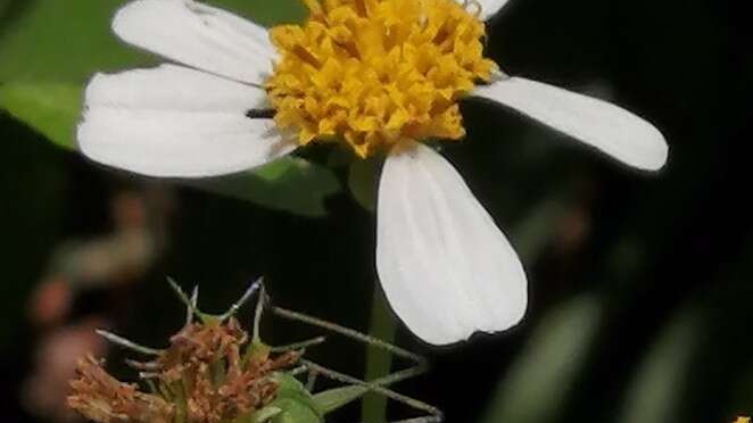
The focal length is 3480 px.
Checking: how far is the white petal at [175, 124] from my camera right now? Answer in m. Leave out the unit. 0.174
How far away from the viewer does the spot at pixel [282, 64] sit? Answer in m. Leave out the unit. 0.178
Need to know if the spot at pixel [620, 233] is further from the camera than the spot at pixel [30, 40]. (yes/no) yes
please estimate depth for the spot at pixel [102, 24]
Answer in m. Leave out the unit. 0.205
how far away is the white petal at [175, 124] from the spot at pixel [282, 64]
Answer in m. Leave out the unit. 0.007
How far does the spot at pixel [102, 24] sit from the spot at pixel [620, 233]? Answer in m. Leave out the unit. 0.078
